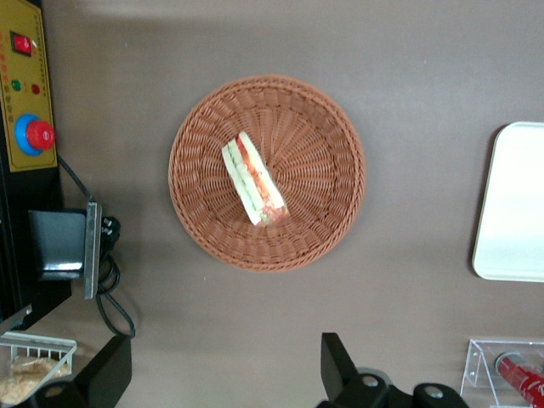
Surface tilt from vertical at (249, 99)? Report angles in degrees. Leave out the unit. 33
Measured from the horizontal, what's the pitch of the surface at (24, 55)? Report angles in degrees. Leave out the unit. 89
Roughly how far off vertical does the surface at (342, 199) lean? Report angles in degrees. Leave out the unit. 30
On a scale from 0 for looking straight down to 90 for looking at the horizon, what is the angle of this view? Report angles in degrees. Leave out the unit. 11
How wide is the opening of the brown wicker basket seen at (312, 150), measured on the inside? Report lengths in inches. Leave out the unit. 10.9
